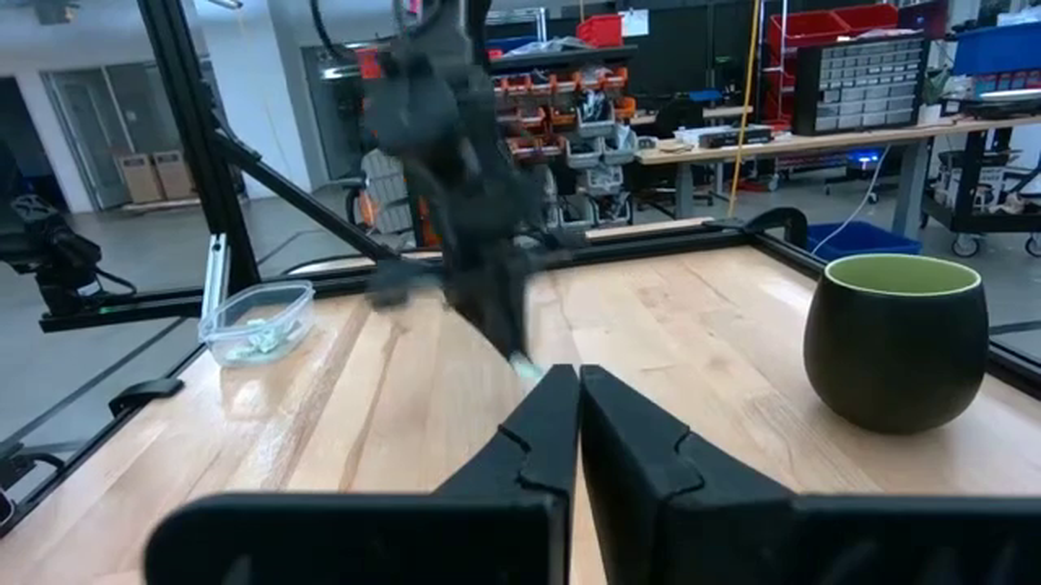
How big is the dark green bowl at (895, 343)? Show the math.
True span ≈ 12.3 cm
Opposite edges: (896, 255), (896, 433)
Apparent span = 433 - 255 = 178 px
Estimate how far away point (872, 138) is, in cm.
211.6
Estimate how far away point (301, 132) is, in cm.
469.1
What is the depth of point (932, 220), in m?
3.060
